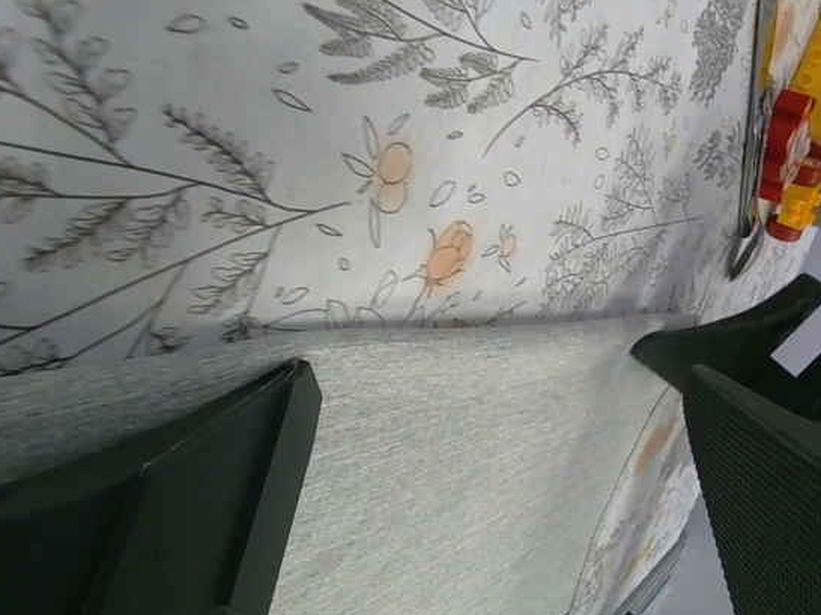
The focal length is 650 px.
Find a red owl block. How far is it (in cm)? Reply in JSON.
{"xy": [793, 107], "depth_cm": 39.0}
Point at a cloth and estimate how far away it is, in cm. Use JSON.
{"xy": [235, 133], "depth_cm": 11.5}
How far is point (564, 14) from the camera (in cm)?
18.1
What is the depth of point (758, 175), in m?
0.403
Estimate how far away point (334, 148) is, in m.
0.134
